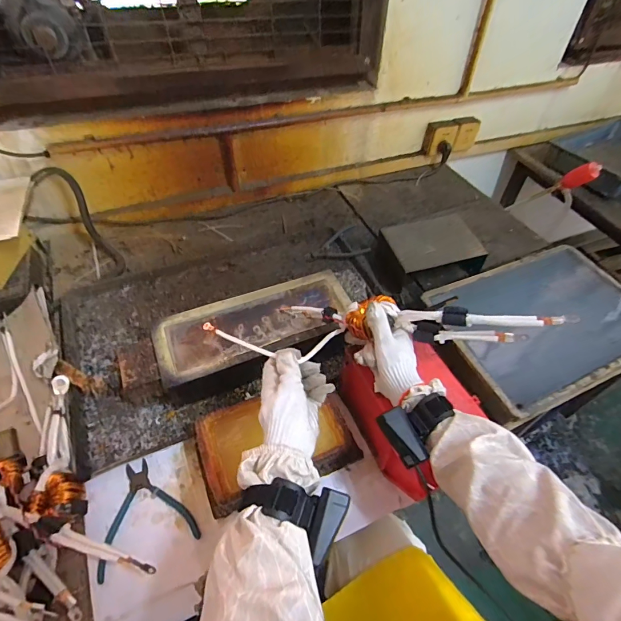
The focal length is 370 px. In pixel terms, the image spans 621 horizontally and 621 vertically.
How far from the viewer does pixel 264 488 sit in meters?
0.369

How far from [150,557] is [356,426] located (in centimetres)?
33.7

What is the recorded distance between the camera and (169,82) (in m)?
0.829

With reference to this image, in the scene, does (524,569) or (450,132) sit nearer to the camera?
(524,569)

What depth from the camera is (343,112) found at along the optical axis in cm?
101.4

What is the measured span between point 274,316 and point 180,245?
0.390 metres

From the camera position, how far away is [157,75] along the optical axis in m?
0.812

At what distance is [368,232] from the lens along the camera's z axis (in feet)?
3.281

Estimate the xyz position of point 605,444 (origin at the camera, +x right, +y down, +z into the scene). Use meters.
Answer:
(1.249, 0.564, 1.467)

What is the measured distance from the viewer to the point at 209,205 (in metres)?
1.039

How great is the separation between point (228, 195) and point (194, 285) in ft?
1.111

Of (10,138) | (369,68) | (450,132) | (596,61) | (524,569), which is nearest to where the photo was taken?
(524,569)

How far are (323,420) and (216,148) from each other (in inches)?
28.75

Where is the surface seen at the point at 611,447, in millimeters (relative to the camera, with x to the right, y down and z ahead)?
(1265, 576, 1458)

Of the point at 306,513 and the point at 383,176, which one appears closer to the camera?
the point at 306,513

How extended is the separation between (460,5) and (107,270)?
1.059 metres

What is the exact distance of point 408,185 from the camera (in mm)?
1175

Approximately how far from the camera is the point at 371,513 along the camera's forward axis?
0.541 meters

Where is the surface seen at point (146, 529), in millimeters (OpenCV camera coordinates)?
(-224, 304, 535)

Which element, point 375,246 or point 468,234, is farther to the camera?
point 375,246

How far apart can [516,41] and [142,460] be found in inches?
58.19

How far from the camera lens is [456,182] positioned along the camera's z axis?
1192mm

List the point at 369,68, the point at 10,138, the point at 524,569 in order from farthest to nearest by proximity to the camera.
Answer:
the point at 369,68 → the point at 10,138 → the point at 524,569
